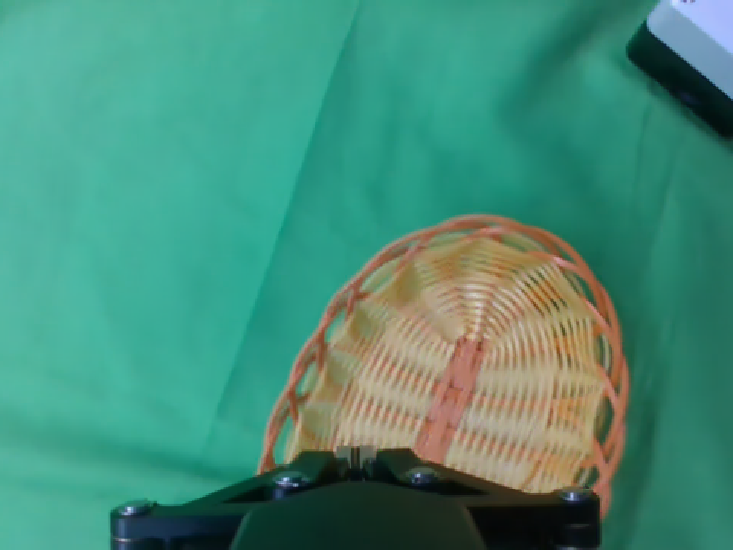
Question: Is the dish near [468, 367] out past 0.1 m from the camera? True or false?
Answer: true

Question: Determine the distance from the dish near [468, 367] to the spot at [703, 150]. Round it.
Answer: 0.16 m

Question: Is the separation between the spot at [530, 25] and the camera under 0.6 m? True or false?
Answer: true

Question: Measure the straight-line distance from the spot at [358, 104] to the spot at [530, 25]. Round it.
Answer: 0.09 m

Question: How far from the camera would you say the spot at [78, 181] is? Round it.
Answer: 0.36 m

